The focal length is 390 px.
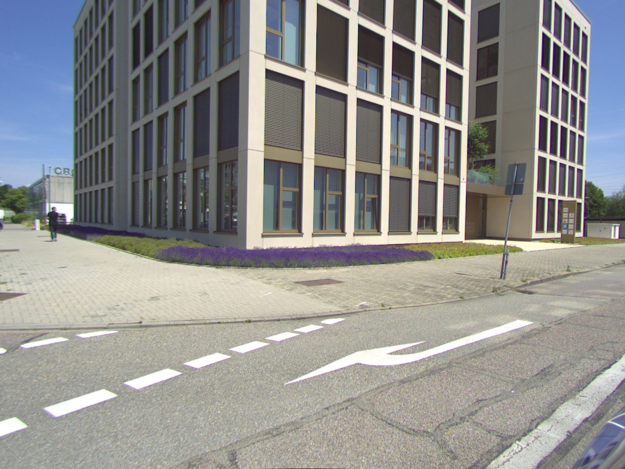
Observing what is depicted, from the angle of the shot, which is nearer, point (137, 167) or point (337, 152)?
point (337, 152)

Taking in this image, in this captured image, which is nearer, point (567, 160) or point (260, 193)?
point (260, 193)

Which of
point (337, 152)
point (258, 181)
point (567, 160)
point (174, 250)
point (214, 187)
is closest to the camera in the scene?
point (174, 250)

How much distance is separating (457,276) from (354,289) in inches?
176

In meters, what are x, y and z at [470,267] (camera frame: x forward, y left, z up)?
(14.14, -5.71, -1.15)

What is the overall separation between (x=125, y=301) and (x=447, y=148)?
2466cm

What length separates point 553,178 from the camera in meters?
36.8

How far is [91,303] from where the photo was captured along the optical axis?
7204mm

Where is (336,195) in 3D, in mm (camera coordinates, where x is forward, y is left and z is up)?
(19700, -1214, 1894)

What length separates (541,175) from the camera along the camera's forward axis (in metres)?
34.9

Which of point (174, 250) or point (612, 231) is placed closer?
point (174, 250)

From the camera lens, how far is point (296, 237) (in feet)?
55.6

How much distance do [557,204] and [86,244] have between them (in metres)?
39.4

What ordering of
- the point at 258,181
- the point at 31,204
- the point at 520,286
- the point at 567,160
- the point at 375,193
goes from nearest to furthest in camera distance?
the point at 520,286, the point at 258,181, the point at 375,193, the point at 567,160, the point at 31,204

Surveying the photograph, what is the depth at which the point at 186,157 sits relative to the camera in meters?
19.8

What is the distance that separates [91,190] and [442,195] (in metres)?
33.0

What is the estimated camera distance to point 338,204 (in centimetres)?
1935

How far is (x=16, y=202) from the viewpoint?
235 feet

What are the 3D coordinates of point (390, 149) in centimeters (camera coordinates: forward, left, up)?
(2086, -419, 438)

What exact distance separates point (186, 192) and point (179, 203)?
229cm

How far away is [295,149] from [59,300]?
1138cm

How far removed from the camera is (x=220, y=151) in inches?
676

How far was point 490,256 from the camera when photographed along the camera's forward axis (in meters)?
18.5
